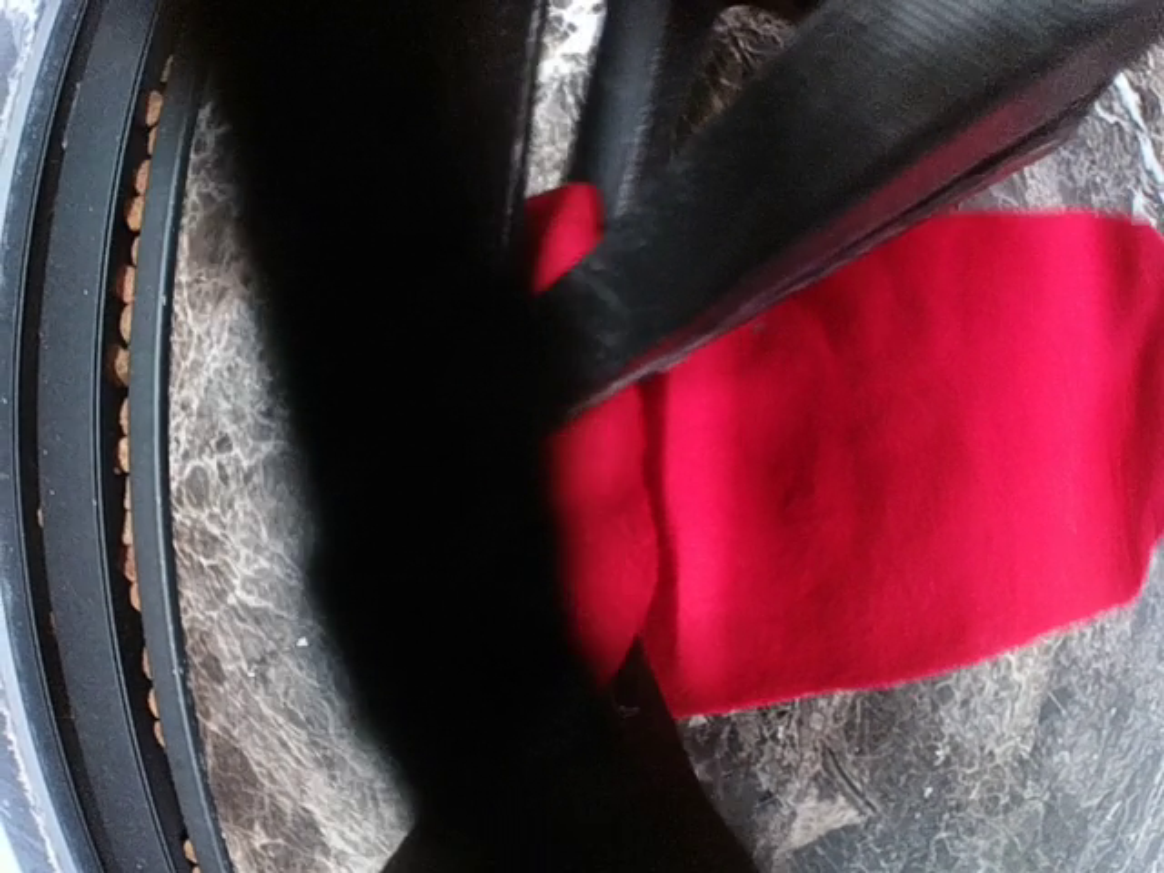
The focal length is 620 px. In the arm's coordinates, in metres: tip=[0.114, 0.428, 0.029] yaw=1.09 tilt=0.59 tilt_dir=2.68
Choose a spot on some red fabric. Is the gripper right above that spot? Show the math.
Red fabric: pixel (899, 481)
Going straight down, the gripper lands at: (572, 630)
Error right in the image ≈ 0.053 m
Error up in the image ≈ 0.023 m
Image right, in the arm's axes = (cos(yaw), sin(yaw)) = (cos(1.09), sin(1.09)) = (0.462, 0.887)
Image up, in the arm's axes = (-sin(yaw), cos(yaw)) = (-0.887, 0.462)
Move = error right × image right + error up × image up = 0.053 × (0.462, 0.887) + 0.023 × (-0.887, 0.462) = (0.004, 0.058) m
Goal = tip + move = (0.114, 0.428) + (0.004, 0.058) = (0.118, 0.486) m
Length of the move = √(0.004² + 0.058²) = 0.058 m
Lined up (within 0.02 m)? 0.058 ≥ 0.02, so no
